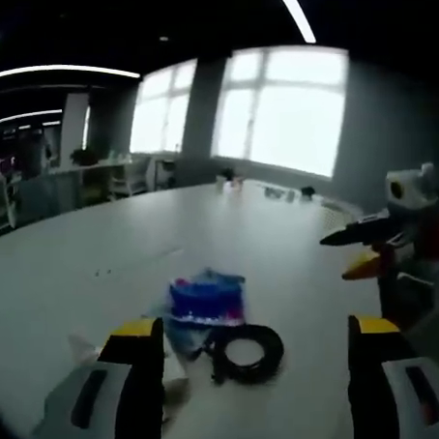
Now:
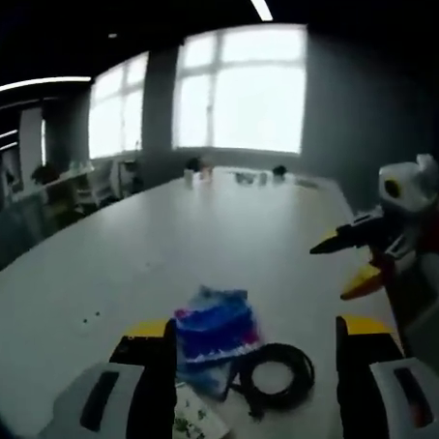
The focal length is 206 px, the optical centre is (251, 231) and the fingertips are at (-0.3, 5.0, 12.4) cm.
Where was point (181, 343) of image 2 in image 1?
[173, 302]
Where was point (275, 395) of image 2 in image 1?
[242, 367]
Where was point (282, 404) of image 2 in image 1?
[248, 378]
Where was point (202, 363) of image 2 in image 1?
[186, 323]
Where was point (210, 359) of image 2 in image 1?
[194, 321]
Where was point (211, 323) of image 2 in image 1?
[203, 293]
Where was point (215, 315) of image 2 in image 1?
[209, 289]
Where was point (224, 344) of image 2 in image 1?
[211, 313]
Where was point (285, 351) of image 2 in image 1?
[264, 333]
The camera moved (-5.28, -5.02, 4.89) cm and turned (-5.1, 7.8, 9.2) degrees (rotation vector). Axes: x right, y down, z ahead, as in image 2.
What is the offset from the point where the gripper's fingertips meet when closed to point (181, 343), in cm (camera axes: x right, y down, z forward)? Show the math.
Match in image 1: (173, 302)
Lens distortion: too large to triangulate
Depth ≈ 26.4 cm
Right of the camera ≈ -10.6 cm
Down from the camera ≈ 16.8 cm
From the fingertips = (right, down, depth) - fingertips = (-10.6, 16.8, 26.4) - (-0.3, 5.0, 12.4) = (-10.3, 11.8, 14.0) cm
Between the fingers? no
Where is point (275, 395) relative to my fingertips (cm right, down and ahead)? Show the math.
Match in image 1: (242, 367)
Lens distortion: too large to triangulate
Depth ≈ 21.3 cm
Right of the camera ≈ 3.2 cm
Down from the camera ≈ 22.4 cm
From the fingertips = (right, down, depth) - fingertips = (3.2, 22.4, 21.3) - (-0.3, 5.0, 12.4) = (3.5, 17.4, 8.9) cm
Between the fingers? no
